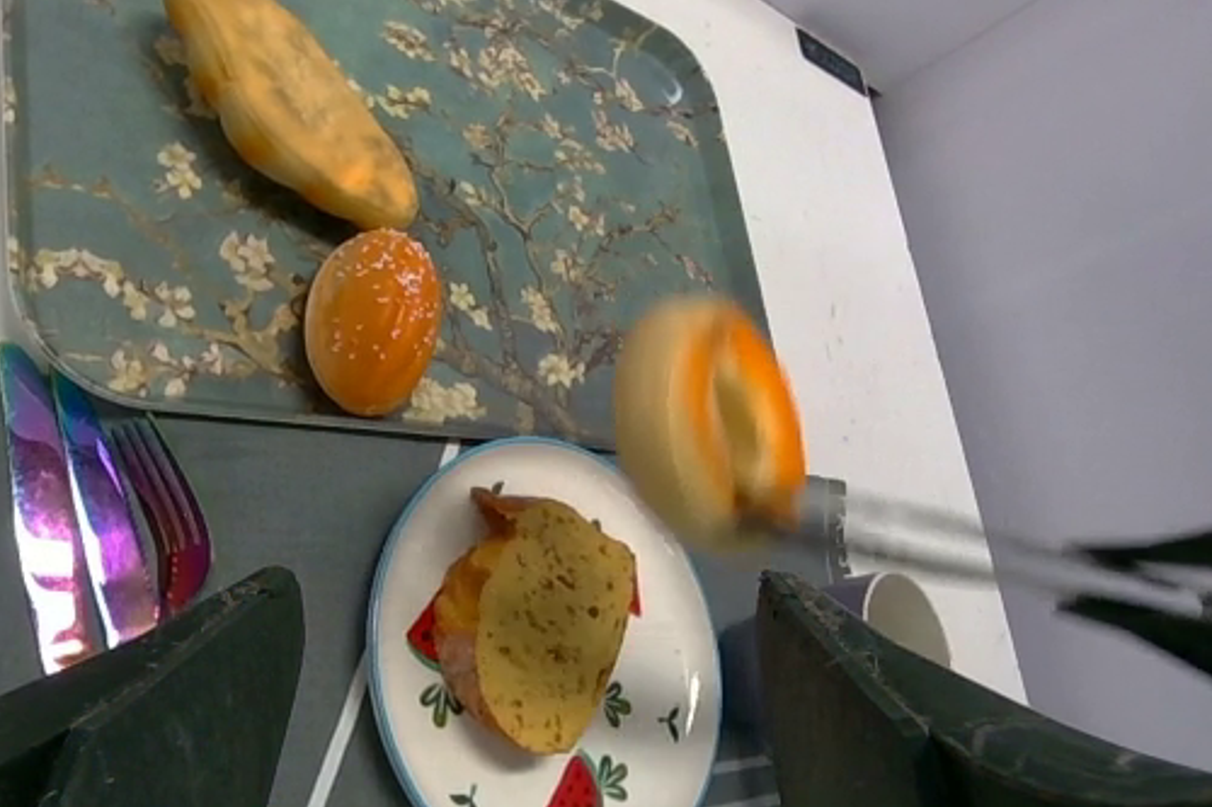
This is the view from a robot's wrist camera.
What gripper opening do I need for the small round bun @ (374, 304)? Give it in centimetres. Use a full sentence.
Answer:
The true width of the small round bun @ (374, 304) is 5.2 centimetres.
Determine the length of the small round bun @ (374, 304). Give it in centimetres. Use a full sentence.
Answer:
Based on the photo, the length of the small round bun @ (374, 304) is estimated at 7.9 centimetres.
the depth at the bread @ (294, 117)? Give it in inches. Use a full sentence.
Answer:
The estimated depth of the bread @ (294, 117) from the camera is 15.0 inches.
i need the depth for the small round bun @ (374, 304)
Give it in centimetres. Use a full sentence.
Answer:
Along the camera's viewing axis, the small round bun @ (374, 304) is 37.9 centimetres out.
